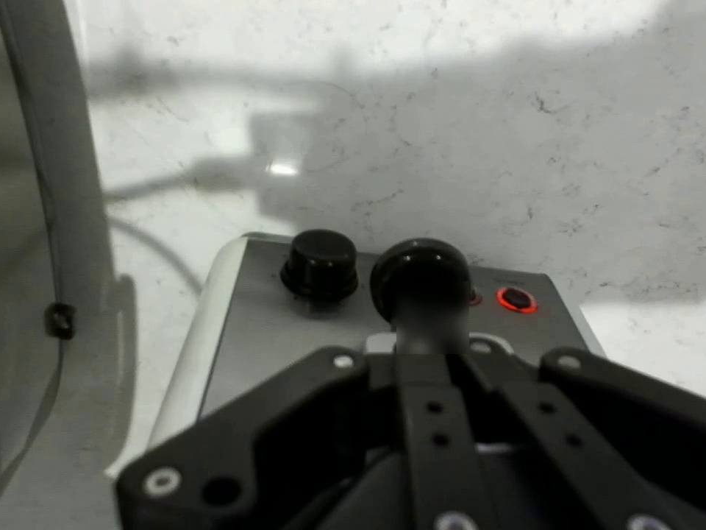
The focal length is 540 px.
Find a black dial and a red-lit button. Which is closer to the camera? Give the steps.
Black dial: at (321, 266), depth ≈ 19.0 cm
Red-lit button: at (517, 299), depth ≈ 21.0 cm
Depths: 19.0 < 21.0
Closer to the camera: black dial
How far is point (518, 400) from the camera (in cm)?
10.0
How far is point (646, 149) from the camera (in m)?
0.225
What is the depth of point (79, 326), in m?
0.284
